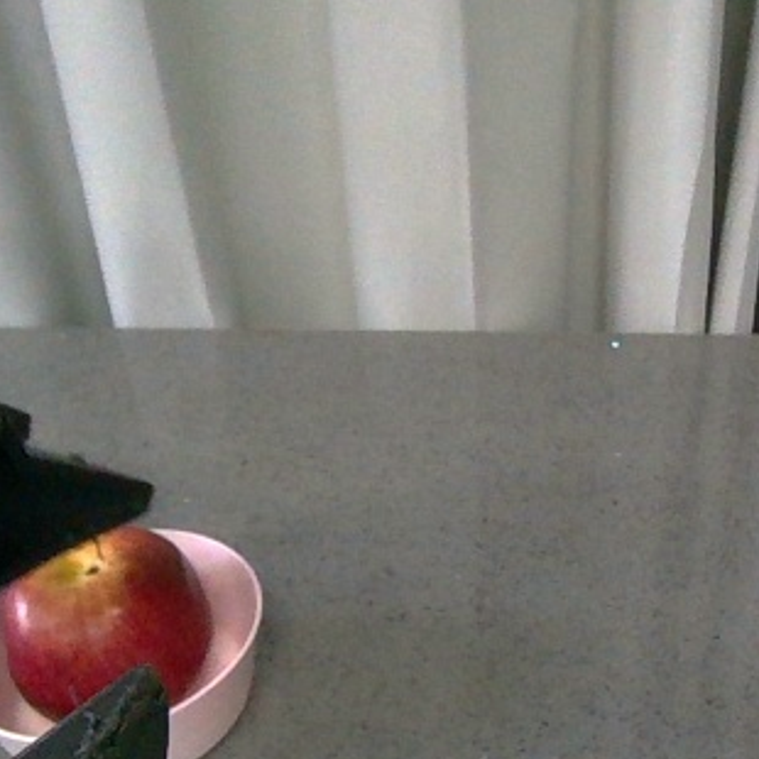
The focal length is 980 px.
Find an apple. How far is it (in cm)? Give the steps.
Pixel: (116, 603)
Edges: (6, 633), (210, 607)
Apparent size = sqrt((210 - 6)^2 + (633 - 607)^2) = 206 px
Physical size ≈ 7.3 cm
Depth = focal length * physical size / apparent size = 980 * 7.3 / 206 = 34.7 cm
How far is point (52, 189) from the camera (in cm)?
68.7
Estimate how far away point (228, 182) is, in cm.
67.1
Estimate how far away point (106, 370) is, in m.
0.648
